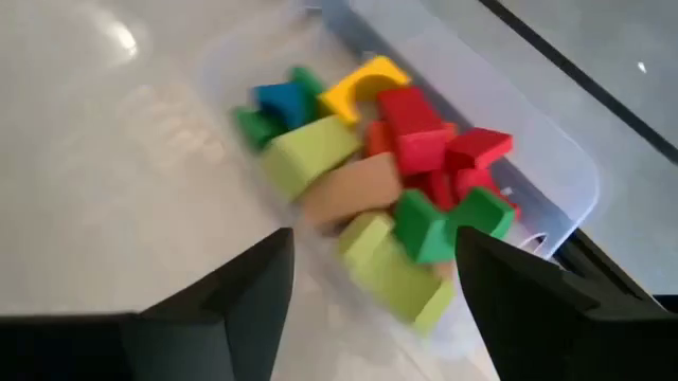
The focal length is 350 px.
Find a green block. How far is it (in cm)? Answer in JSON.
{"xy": [307, 151], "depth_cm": 19.2}
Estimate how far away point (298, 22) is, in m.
0.297
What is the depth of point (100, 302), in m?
0.211
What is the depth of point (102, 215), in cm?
22.8
